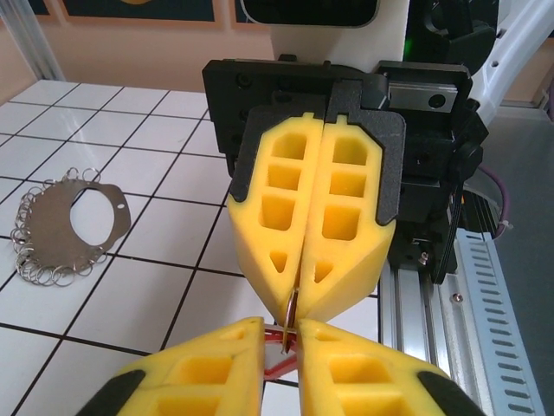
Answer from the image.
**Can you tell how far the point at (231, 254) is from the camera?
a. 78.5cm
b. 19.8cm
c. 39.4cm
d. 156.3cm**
c. 39.4cm

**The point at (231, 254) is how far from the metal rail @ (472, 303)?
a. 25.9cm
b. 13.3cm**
a. 25.9cm

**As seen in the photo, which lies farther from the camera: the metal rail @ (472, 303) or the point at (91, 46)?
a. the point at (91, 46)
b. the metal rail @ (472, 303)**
a. the point at (91, 46)

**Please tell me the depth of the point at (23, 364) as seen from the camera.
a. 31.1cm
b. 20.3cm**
a. 31.1cm

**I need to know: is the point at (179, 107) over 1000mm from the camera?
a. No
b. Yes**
a. No

